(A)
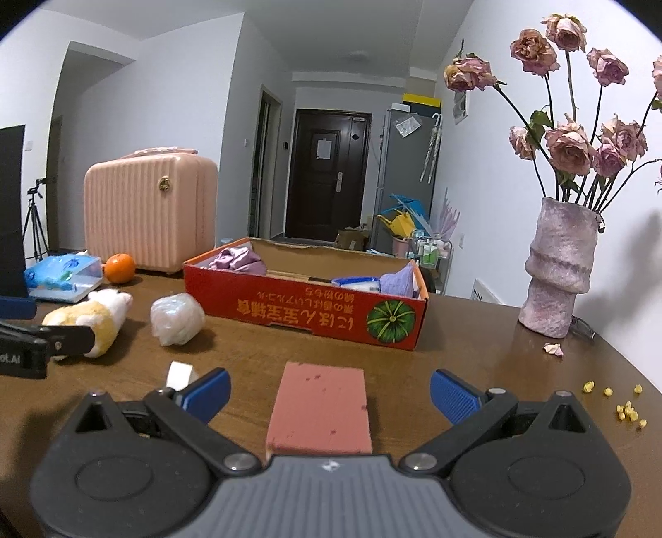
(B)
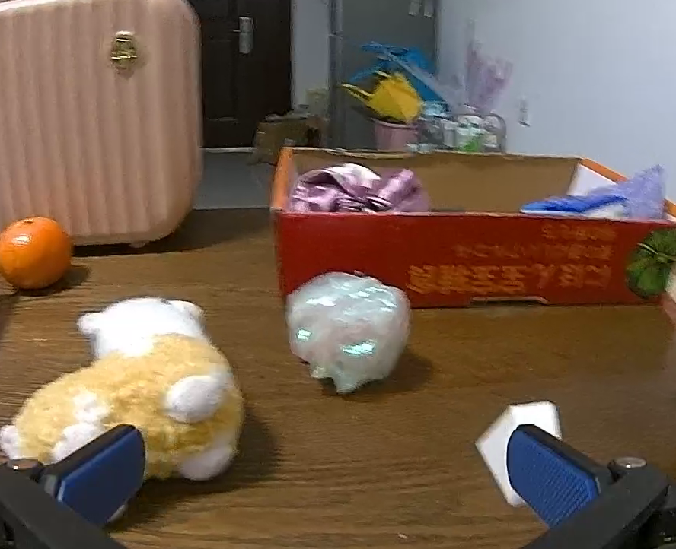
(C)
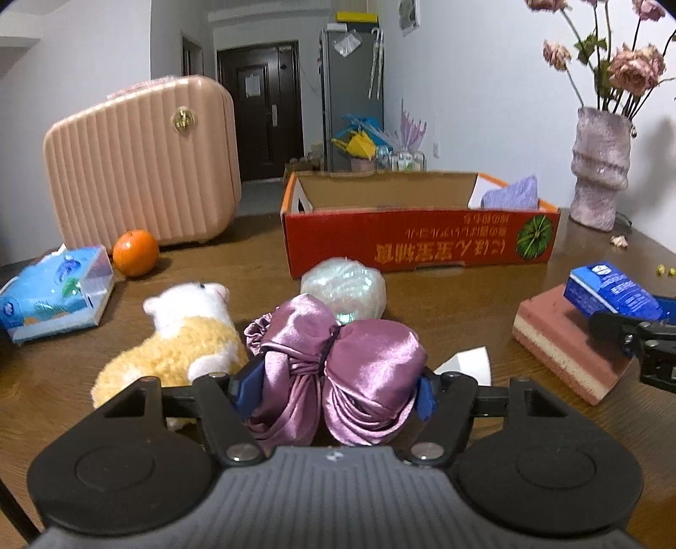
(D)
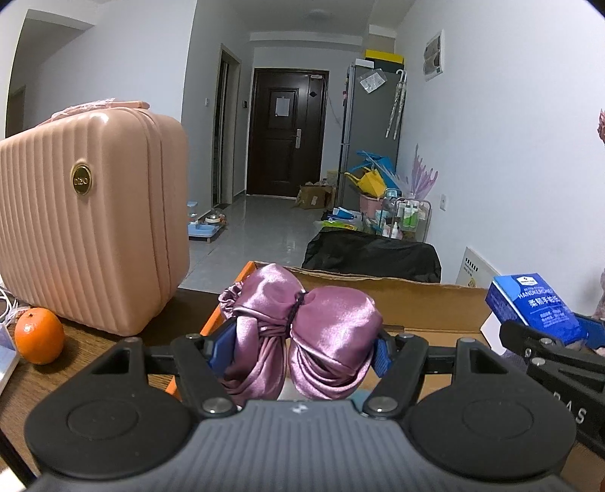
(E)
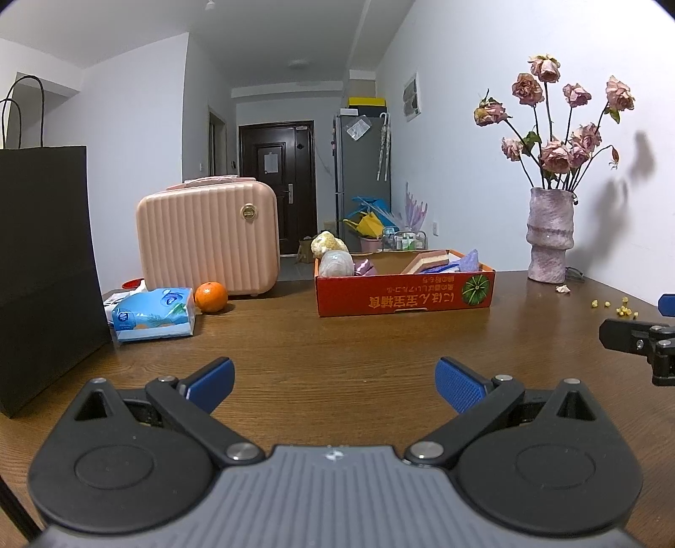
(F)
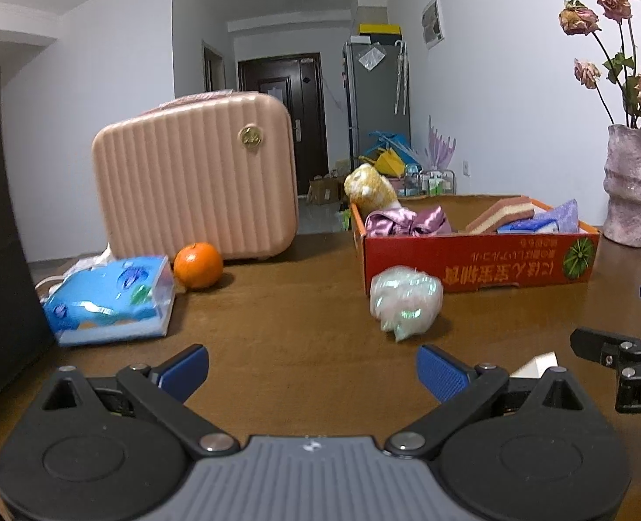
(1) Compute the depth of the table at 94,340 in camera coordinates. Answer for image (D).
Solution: approximately 244 mm
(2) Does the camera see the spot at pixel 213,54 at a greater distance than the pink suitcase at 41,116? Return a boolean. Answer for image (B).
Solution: true
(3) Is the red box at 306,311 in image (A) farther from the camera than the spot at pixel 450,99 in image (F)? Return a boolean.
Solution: false
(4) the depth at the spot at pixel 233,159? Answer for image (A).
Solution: approximately 2722 mm
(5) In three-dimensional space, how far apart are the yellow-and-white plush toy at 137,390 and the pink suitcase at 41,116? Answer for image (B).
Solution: approximately 325 mm
